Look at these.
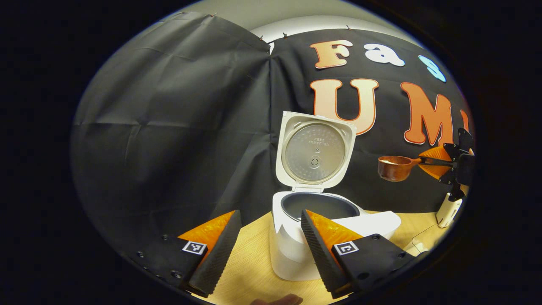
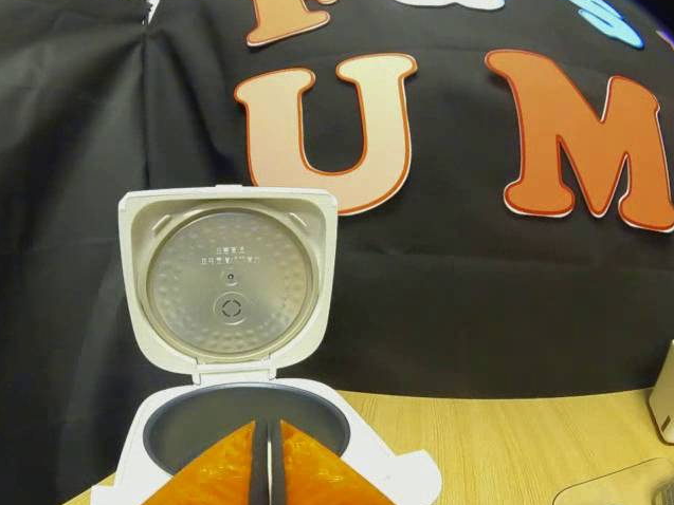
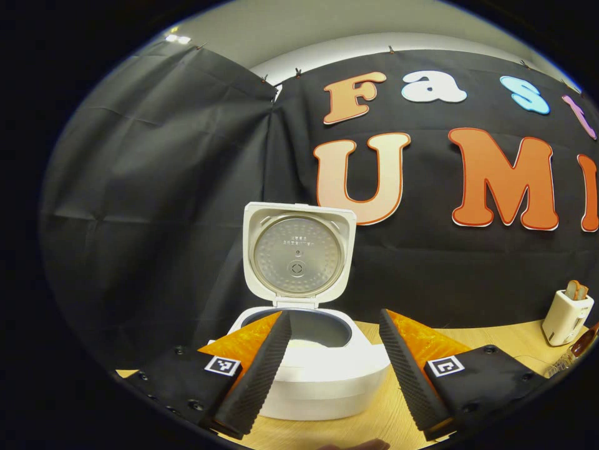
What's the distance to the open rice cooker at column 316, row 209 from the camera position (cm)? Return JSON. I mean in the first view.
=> {"estimate_cm": 39.7}
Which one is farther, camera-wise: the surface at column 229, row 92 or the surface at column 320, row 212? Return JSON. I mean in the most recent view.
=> {"estimate": "surface at column 229, row 92"}
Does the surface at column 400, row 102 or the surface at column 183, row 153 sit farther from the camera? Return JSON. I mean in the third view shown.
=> {"estimate": "surface at column 183, row 153"}
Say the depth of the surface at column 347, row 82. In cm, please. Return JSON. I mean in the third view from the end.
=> {"estimate_cm": 49.2}
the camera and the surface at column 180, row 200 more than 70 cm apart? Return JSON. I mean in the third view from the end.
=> {"estimate": false}
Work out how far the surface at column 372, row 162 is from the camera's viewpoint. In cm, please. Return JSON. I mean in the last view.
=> {"estimate_cm": 55.9}
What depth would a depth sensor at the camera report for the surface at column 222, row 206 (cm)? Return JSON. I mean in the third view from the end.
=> {"estimate_cm": 64.2}
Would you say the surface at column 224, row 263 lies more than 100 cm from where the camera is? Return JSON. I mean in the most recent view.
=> {"estimate": false}
